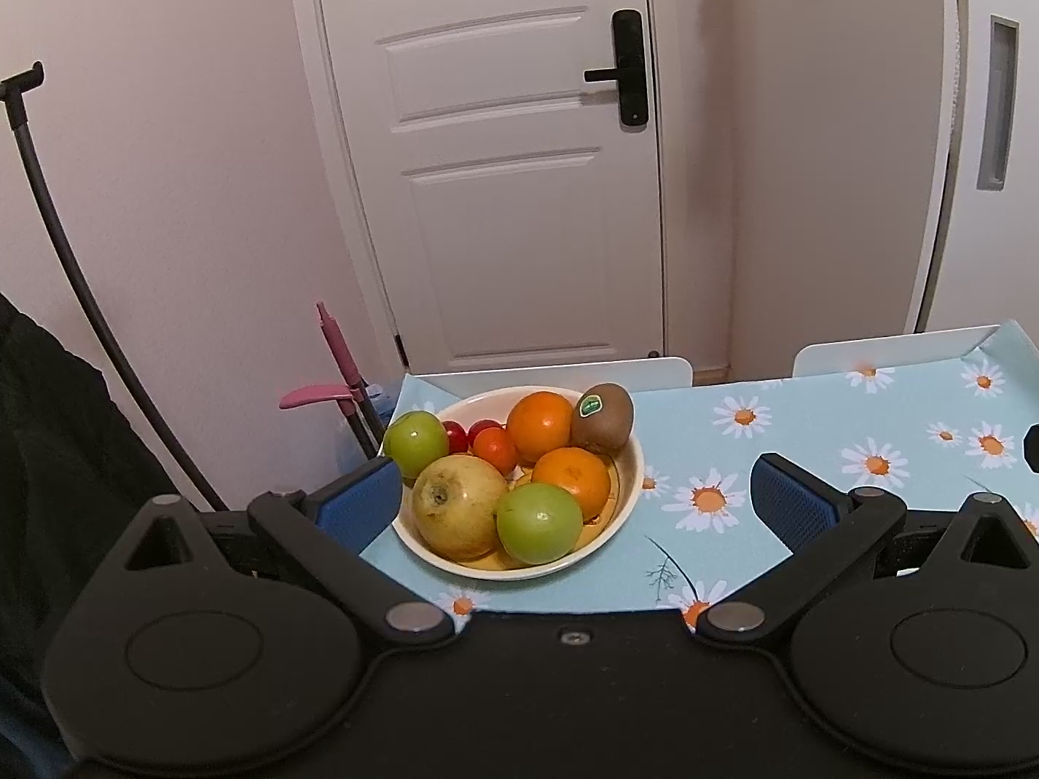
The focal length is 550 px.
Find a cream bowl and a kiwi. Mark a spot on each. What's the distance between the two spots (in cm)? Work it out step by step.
Cream bowl: at (625, 510), depth ≈ 36.5 cm
Kiwi: at (602, 416), depth ≈ 40.6 cm
Offset in the image plane ≈ 6.3 cm
Depth offset = 40.6 - 36.5 = 4.1 cm
Distance = √(offset in the image plane² + depth offset²) = √(6.3² + 4.1²) = 7.5 cm
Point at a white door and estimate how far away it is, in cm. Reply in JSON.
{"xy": [503, 124], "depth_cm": 121.1}
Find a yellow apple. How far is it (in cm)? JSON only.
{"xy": [457, 507], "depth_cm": 34.1}
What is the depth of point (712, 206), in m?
1.318
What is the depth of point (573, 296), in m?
1.464
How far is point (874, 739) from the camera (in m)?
0.036
